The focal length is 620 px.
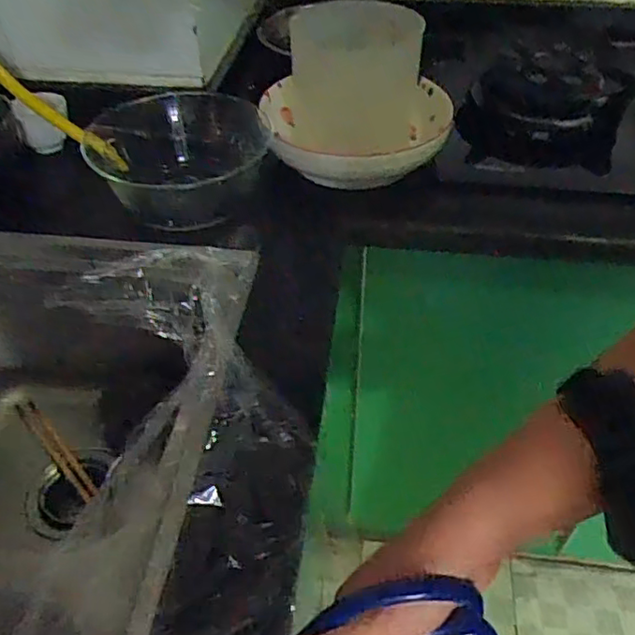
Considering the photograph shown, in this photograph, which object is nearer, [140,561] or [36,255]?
[140,561]

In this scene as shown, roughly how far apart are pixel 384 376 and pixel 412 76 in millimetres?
396

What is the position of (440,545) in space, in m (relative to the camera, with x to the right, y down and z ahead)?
(0.061, 0.113, 0.307)

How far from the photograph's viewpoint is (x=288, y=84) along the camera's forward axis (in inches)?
30.48

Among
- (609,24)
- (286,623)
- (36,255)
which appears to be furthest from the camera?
(609,24)

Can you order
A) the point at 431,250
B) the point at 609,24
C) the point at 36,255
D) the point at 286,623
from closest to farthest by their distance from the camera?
1. the point at 286,623
2. the point at 36,255
3. the point at 431,250
4. the point at 609,24

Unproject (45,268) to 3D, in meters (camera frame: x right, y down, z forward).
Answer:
(-0.282, -0.051, 0.643)

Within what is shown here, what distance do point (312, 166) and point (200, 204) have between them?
13.0 centimetres

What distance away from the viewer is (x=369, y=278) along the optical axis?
0.74 m

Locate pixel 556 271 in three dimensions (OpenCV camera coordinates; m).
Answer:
(0.276, -0.054, 0.716)

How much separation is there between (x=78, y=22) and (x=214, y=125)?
0.853 ft

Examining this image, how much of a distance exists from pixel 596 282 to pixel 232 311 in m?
0.43

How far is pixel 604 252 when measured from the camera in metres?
0.68

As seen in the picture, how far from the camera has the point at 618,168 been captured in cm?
105.1

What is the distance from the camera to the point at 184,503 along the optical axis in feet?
1.39

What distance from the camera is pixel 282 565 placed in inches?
16.36

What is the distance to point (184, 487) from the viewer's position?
1.426ft

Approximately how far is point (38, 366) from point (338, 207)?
1.308 feet

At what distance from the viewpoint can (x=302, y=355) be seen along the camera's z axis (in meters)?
0.79

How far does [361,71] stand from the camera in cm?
76.0

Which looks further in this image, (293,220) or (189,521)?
(293,220)

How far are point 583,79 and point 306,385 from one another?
21.23 inches
